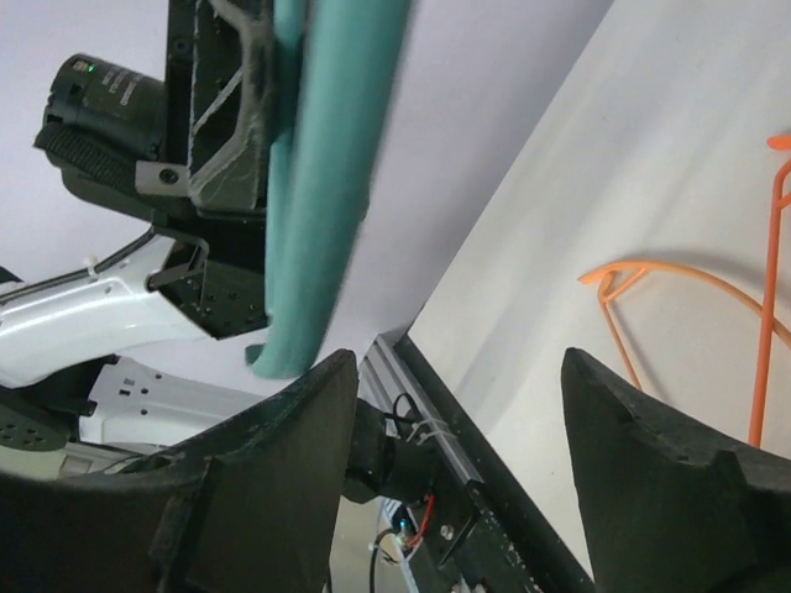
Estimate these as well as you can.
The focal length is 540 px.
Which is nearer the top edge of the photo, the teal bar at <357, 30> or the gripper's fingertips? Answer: the teal bar at <357, 30>
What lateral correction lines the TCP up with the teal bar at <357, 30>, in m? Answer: left: 0.010
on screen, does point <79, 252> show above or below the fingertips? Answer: above
